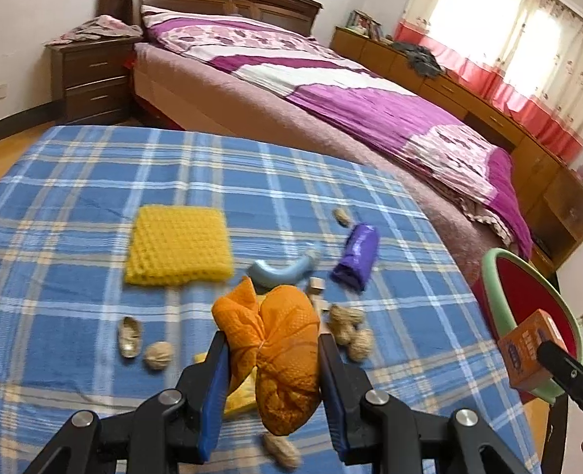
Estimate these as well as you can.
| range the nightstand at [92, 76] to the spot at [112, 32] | 26.4 cm |
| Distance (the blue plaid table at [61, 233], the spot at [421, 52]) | 343.4 cm |
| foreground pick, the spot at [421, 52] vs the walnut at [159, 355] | the walnut at [159, 355] |
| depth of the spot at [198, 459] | 5.7 cm |
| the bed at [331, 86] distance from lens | 107.1 cm |
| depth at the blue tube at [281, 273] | 23.4 cm |
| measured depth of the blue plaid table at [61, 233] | 20.6 cm |
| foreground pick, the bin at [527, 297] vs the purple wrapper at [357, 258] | the purple wrapper |
